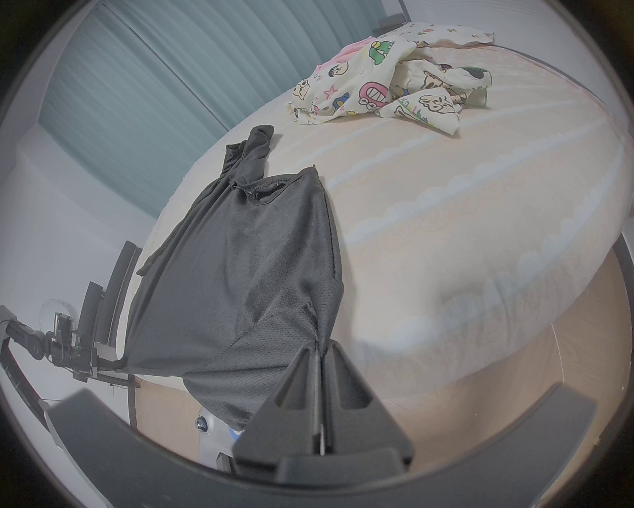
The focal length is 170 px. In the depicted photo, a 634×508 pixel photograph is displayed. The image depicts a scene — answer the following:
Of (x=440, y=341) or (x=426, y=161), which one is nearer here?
(x=440, y=341)

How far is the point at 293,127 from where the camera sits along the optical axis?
31.6 centimetres

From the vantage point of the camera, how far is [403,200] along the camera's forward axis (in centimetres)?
11.8

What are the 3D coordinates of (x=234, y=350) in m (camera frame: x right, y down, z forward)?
(-0.063, 0.073, 0.113)

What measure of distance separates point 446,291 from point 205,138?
1.940 meters

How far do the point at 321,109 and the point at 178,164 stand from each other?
195.0cm

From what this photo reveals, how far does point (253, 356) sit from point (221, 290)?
0.077 metres

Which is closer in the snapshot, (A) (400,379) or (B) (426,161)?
(A) (400,379)

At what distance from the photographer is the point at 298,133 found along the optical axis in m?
0.285

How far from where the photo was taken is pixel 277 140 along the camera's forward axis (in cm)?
31.6

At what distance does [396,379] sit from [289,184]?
188 millimetres

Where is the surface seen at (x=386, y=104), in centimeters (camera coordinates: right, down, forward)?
(9.4, -20.3, 17.4)

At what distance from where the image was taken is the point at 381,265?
10.4 cm

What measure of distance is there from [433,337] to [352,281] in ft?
0.194

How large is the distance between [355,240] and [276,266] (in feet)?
0.199

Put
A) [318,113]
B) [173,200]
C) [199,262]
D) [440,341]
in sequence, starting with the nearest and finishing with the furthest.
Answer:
[440,341] → [199,262] → [318,113] → [173,200]

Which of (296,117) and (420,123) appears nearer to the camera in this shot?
(420,123)

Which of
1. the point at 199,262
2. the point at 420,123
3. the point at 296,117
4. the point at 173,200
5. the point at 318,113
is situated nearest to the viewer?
the point at 420,123

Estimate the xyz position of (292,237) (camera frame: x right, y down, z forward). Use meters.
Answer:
(-0.018, -0.013, 0.129)

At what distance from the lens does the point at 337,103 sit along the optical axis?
0.215 m

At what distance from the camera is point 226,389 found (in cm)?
10.5

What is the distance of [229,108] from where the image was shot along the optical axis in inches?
42.48

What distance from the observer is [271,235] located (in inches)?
5.90
